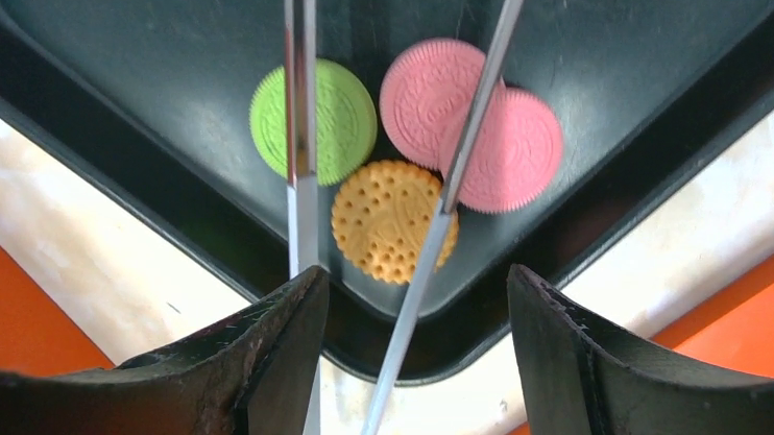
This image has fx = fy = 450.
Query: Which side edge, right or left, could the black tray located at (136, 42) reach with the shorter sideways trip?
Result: left
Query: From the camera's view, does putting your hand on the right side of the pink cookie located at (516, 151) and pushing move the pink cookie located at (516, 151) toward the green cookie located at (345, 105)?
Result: yes
